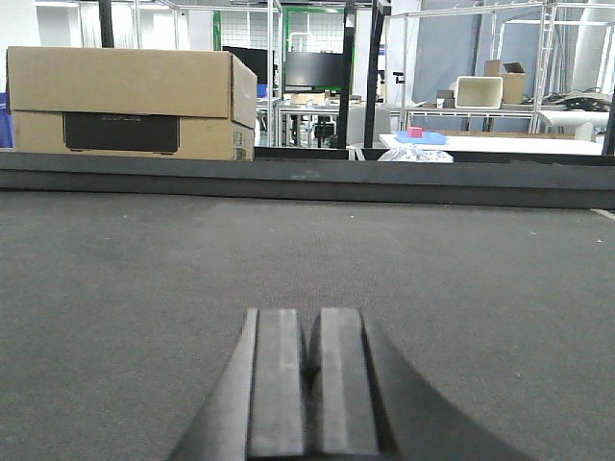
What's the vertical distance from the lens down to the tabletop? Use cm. 24.1 centimeters
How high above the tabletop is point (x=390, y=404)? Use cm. 18.9 centimeters
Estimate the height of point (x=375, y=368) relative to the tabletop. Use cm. 18.8 centimeters
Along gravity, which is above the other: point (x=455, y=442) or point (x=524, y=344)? point (x=455, y=442)
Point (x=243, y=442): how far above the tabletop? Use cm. 18.7 centimeters
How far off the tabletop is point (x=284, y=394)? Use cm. 18.7 centimeters
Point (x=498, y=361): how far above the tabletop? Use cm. 0.0 centimeters
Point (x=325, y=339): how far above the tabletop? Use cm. 18.8 centimeters
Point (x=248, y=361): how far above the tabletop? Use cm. 18.7 centimeters
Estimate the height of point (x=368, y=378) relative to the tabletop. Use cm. 18.7 centimeters
